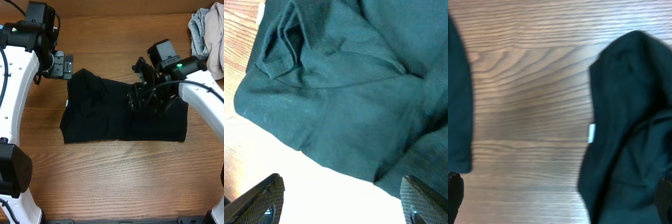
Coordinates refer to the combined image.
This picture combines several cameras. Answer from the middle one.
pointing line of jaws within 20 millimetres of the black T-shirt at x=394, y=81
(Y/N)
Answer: N
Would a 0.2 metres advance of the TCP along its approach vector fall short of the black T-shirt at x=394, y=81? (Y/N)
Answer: N
